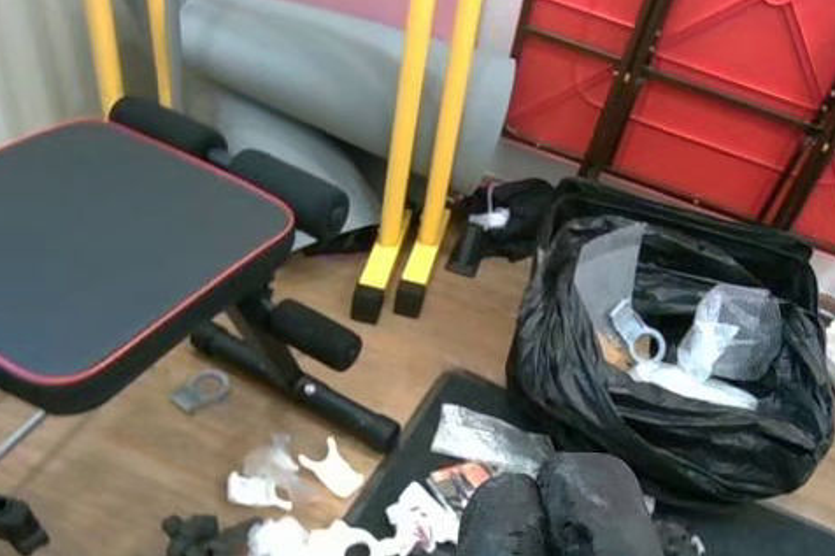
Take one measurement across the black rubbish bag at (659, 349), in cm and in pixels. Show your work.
True span ~ 46.8 cm
Edges: (519, 313), (830, 393)
Span in pixels = sqrt((830 - 519)**2 + (393 - 313)**2) = 321 px
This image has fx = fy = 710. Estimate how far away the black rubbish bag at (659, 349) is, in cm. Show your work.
Depth = focal length * true span / span in pixels = 710 * 46.8 / 321 = 103.5 cm
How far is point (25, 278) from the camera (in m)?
0.550
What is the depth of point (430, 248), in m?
1.343
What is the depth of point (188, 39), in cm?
111.3
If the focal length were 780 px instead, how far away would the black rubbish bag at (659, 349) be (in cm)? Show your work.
Depth = focal length * true span / span in pixels = 780 * 46.8 / 321 = 113.7 cm
